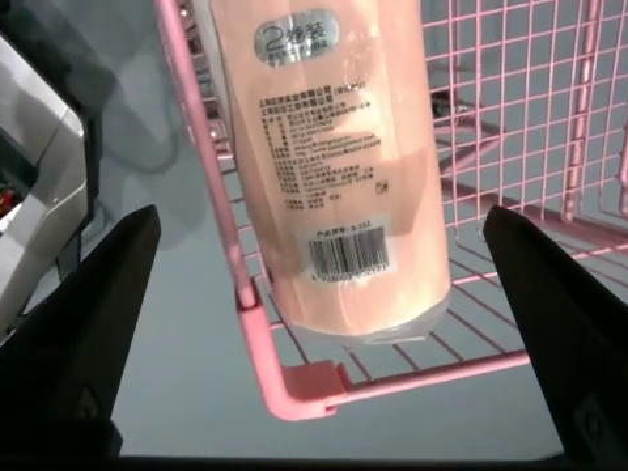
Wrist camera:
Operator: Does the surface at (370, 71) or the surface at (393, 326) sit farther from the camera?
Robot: the surface at (393, 326)
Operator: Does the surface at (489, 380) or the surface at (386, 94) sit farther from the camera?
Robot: the surface at (489, 380)
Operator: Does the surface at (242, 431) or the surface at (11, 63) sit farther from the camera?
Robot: the surface at (242, 431)
